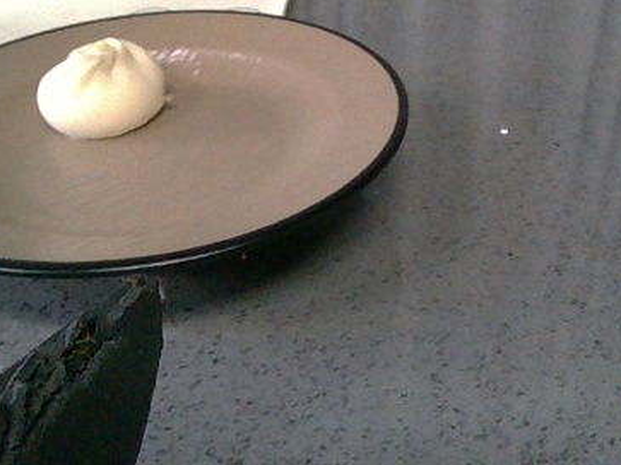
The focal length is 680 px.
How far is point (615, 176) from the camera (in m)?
0.337
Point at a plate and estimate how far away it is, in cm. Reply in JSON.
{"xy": [283, 118], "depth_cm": 33.2}
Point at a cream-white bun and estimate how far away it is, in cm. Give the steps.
Position in the image: (106, 89)
Endpoints: (39, 110), (161, 70)
Apparent size = √((161 - 39)² + (110 - 70)²) = 128 px
Physical size ≈ 5.7 cm
Distance from the camera = focal length × physical size / apparent size = 680 × 5.7 / 128 = 30.3 cm
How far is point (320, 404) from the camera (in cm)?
21.9
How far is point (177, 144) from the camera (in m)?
0.321
